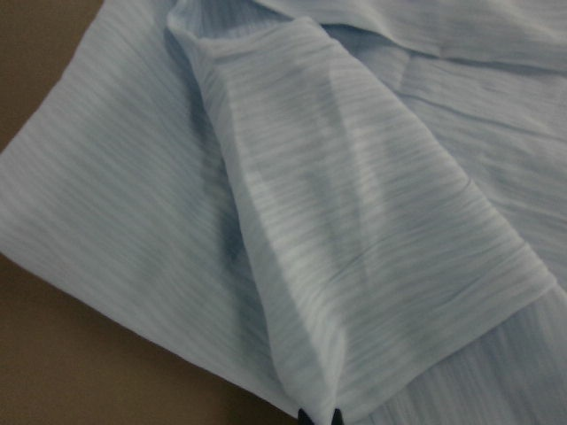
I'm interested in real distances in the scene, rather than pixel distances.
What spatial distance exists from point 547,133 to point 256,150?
14.7 centimetres

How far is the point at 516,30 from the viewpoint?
8.64 inches

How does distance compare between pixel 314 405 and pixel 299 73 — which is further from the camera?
pixel 299 73

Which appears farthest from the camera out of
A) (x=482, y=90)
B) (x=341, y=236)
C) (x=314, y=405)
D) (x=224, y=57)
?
(x=482, y=90)

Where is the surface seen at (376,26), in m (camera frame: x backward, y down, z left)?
(-0.223, -0.101, -0.050)

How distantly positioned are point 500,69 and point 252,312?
17.8 cm

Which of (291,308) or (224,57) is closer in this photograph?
(291,308)

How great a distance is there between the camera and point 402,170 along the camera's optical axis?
179 millimetres

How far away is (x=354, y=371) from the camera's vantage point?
158 millimetres

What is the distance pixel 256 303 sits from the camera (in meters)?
0.184

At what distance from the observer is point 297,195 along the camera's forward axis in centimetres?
17.5

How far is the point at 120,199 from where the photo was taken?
0.619ft

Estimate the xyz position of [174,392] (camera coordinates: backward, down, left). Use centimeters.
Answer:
(-18.8, 8.3, 5.1)

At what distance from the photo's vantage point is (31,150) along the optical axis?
186 mm

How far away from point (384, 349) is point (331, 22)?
6.61 inches

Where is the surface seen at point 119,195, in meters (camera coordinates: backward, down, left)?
(-0.189, -0.007, 0.076)

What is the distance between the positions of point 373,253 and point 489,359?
0.205 ft

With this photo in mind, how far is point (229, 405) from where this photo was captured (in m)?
0.185

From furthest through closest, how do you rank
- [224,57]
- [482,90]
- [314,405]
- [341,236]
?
[482,90] > [224,57] > [341,236] > [314,405]

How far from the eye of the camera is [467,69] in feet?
0.711

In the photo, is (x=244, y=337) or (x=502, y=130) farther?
(x=502, y=130)

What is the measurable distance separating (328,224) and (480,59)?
13.0 centimetres
